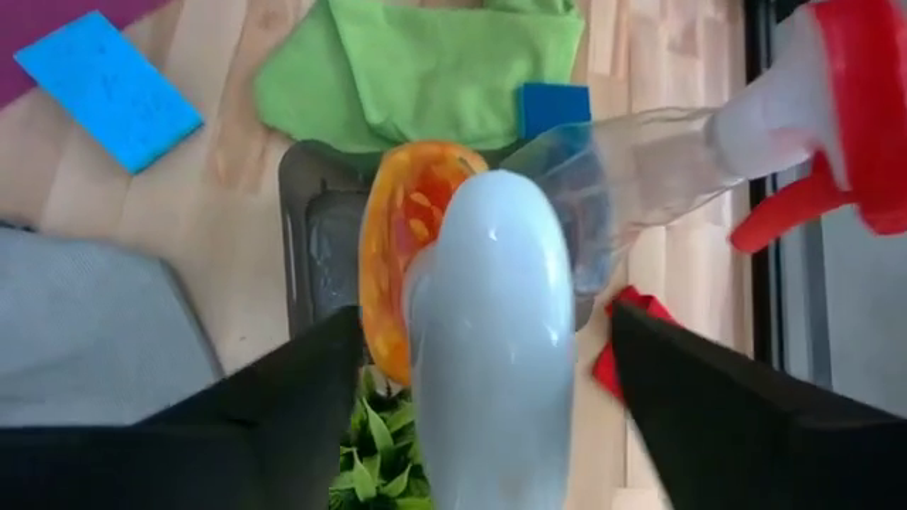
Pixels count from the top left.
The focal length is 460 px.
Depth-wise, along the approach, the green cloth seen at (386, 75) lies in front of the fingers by 31.4 centimeters.
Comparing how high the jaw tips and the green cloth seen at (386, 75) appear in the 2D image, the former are lower.
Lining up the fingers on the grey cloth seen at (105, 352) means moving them 24.2 centimeters to the left and 11.3 centimeters down.
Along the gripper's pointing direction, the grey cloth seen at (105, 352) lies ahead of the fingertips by 16.5 centimeters.
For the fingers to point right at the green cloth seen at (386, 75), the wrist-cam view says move up.
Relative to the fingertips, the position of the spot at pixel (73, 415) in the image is lower.
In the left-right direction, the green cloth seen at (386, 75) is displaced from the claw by 6.6 centimeters to the left.
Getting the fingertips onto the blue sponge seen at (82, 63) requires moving 26.9 centimeters to the left, 6.8 centimeters up and 24.9 centimeters forward.
